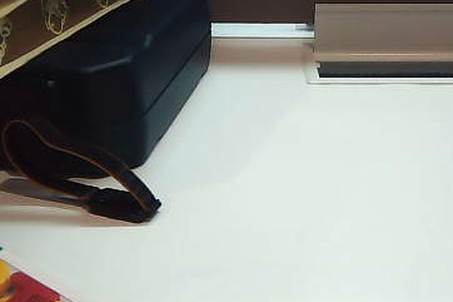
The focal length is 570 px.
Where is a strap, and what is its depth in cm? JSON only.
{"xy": [34, 142], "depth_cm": 40.7}
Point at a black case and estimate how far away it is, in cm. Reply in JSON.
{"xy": [113, 85], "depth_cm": 40.6}
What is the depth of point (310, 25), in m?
0.718
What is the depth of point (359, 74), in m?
0.626
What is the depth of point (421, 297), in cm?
32.7
